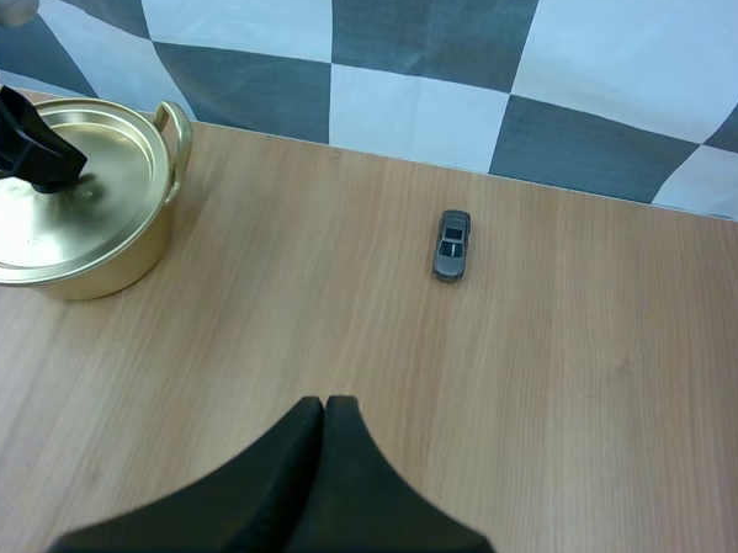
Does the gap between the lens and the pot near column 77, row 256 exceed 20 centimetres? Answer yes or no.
yes
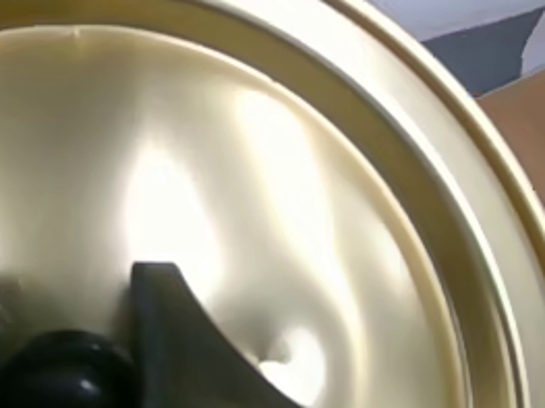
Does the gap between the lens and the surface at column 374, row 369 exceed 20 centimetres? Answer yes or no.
no
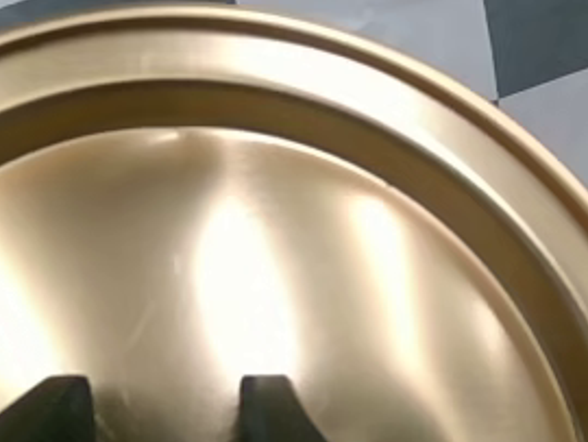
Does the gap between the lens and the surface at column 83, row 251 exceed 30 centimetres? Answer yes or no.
no
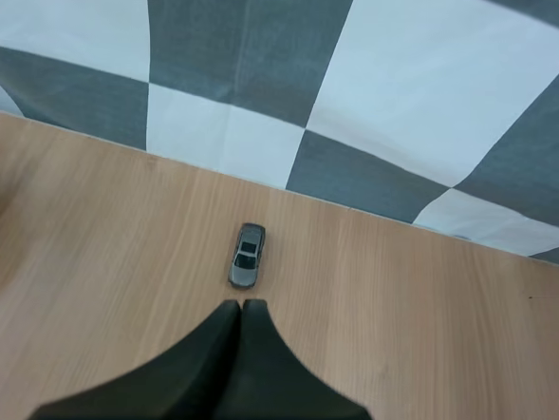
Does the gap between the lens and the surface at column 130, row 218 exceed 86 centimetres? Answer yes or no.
no
